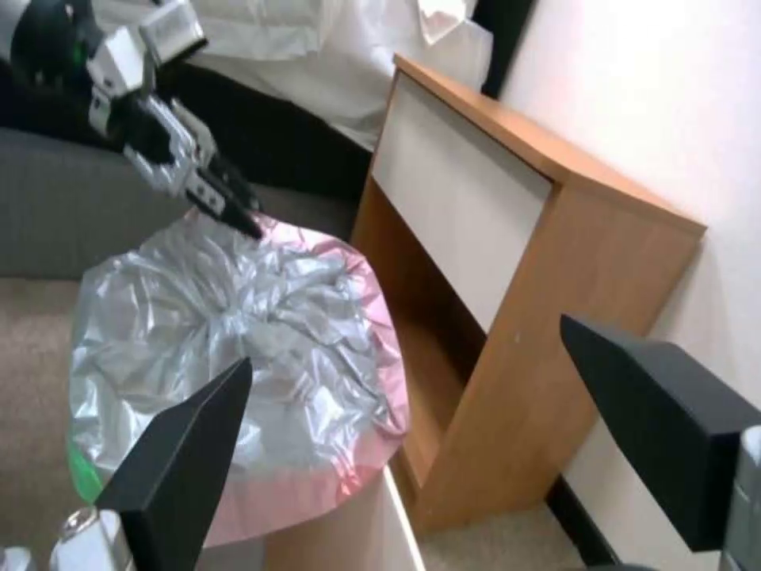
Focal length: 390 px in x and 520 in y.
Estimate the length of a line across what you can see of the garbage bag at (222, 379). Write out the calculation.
Real span ≈ 23.1 cm
Edge pixels: (70, 379), (404, 379)
Span in the image = 404 - 70 = 334 px
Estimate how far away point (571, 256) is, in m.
0.436
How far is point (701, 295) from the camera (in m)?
0.544
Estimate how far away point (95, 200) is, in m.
0.651
